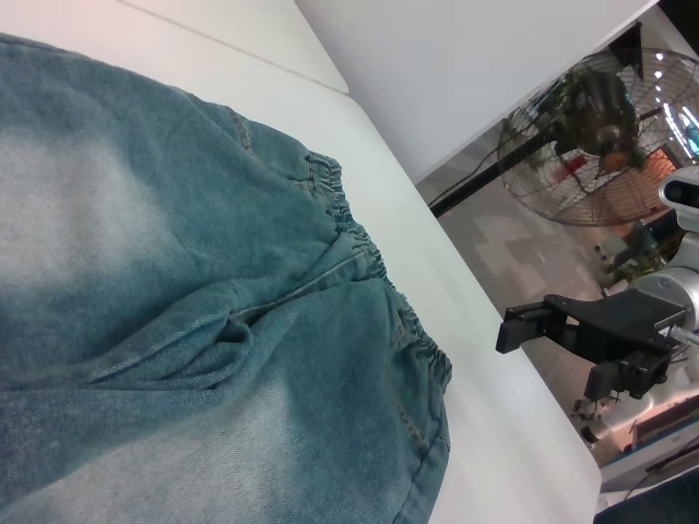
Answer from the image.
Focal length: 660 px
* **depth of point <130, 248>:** 35 centimeters.
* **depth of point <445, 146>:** 94 centimeters.
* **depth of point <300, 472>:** 36 centimeters.
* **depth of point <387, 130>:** 97 centimeters.
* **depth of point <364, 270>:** 53 centimeters.
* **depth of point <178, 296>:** 36 centimeters.
